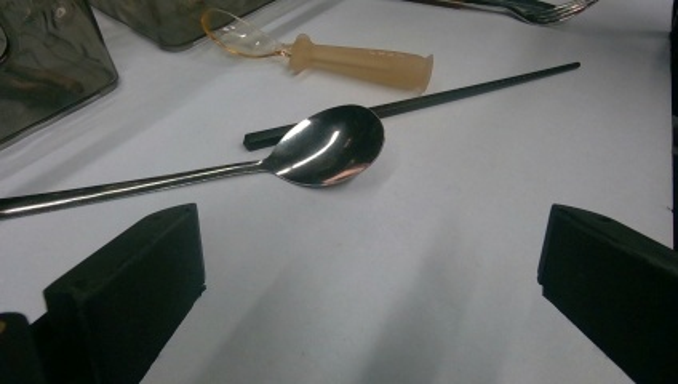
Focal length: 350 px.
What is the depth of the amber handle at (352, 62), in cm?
19.6
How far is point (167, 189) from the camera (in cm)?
14.2
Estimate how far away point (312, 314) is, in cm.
12.1
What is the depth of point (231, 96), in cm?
18.0
